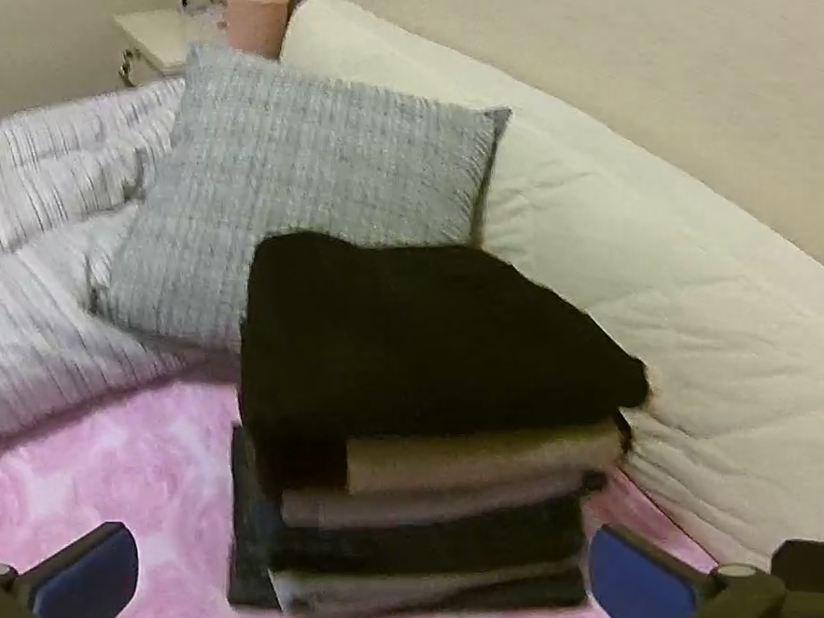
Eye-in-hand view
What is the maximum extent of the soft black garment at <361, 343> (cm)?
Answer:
About 28.5 cm.
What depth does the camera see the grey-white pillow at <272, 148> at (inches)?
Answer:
About 29.3 in.
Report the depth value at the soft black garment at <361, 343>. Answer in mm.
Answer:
About 488 mm.
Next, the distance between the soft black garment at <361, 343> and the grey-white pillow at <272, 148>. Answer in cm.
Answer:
About 35.6 cm.
